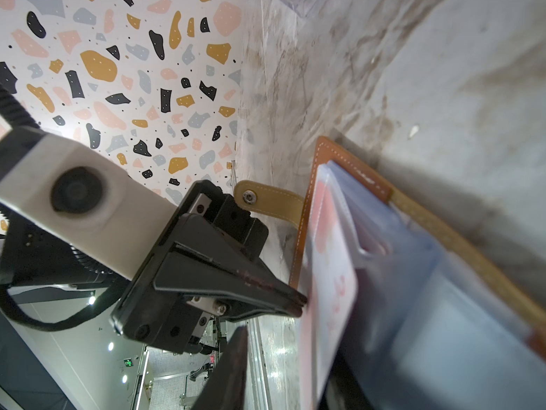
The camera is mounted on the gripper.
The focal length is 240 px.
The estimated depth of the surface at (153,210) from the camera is 15 cm.
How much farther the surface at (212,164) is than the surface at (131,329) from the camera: 56 cm.
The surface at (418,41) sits 7 cm from the camera.
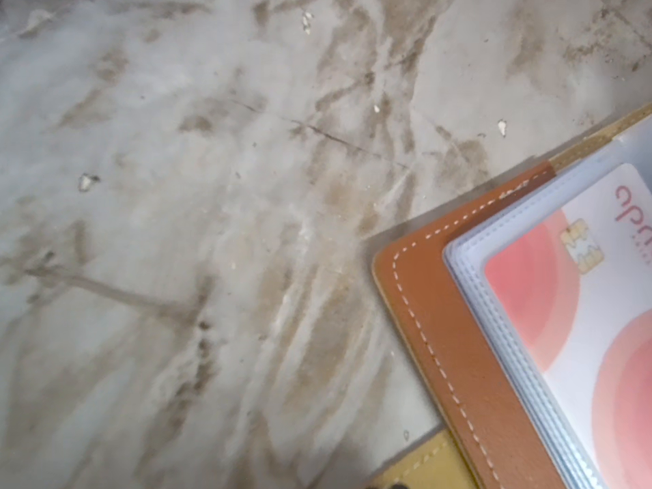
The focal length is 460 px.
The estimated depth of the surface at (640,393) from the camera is 10 cm.
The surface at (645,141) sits 12 cm from the camera.
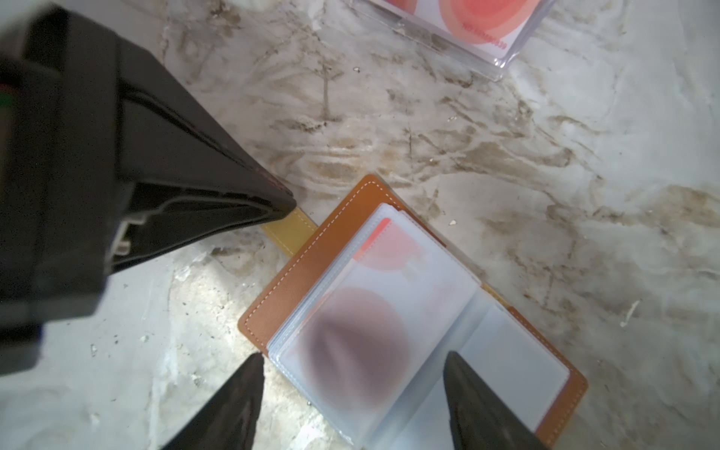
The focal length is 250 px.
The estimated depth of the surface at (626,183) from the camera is 15 cm.
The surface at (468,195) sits 15 cm from the camera.
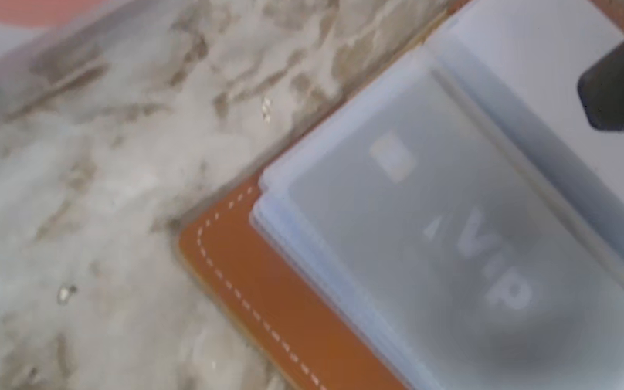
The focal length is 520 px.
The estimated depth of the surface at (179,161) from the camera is 13 cm.
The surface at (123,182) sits 12 cm from the camera.
